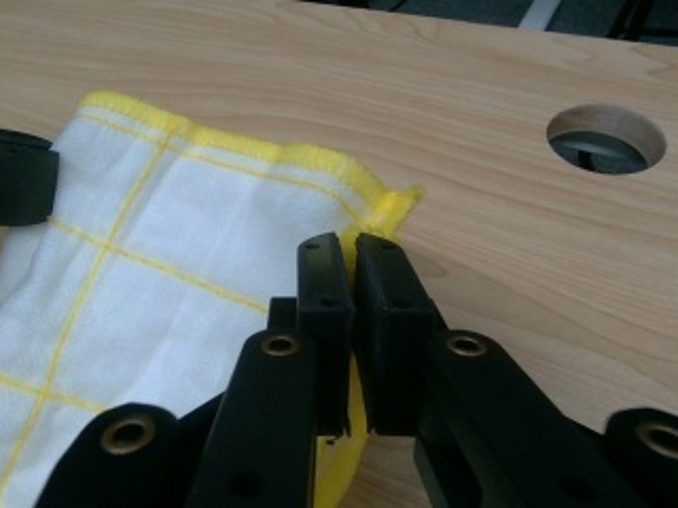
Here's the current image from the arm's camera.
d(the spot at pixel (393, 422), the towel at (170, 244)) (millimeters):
72
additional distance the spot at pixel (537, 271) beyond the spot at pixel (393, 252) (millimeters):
95
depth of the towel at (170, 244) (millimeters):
117
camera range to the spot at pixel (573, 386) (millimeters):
162
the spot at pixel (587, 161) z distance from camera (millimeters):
250
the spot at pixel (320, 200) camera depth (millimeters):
109
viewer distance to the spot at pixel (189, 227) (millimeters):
119
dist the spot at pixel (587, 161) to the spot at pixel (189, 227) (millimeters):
218
